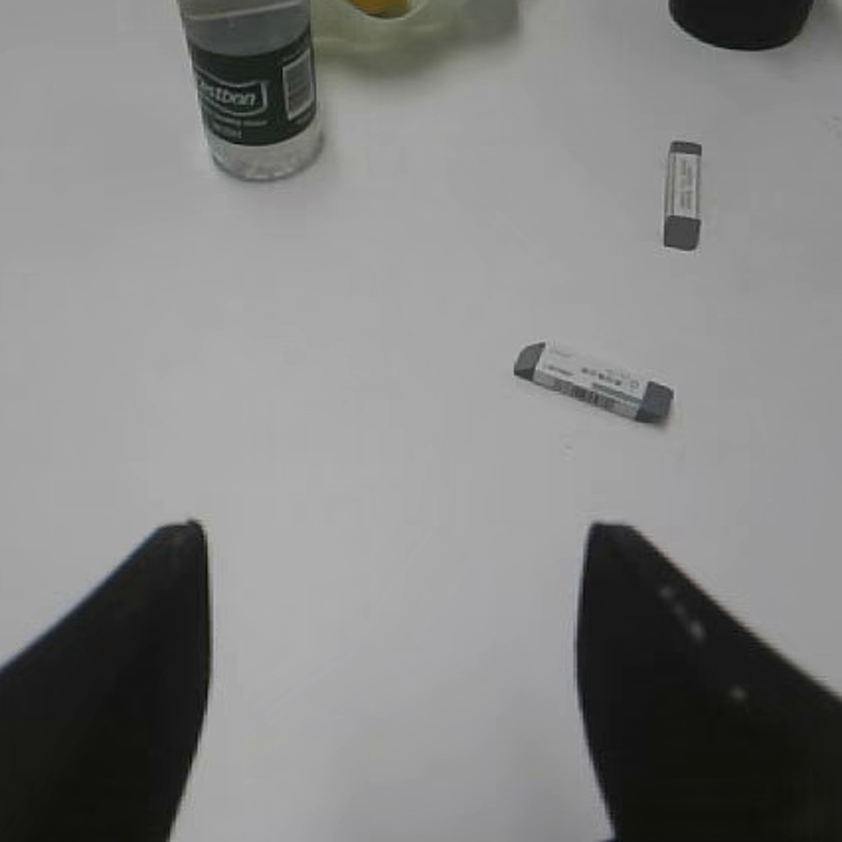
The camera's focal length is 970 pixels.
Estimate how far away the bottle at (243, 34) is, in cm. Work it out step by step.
Actual size ~ 5.4 cm
Opposite edges: (188, 40), (308, 29)
Size in pixels = sqrt((308 - 188)**2 + (40 - 29)**2) = 121 px
Distance = focal length * actual size / size in pixels = 970 * 5.4 / 121 = 43.3 cm
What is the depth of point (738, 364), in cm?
41.7
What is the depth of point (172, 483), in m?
0.39
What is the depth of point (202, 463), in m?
0.39
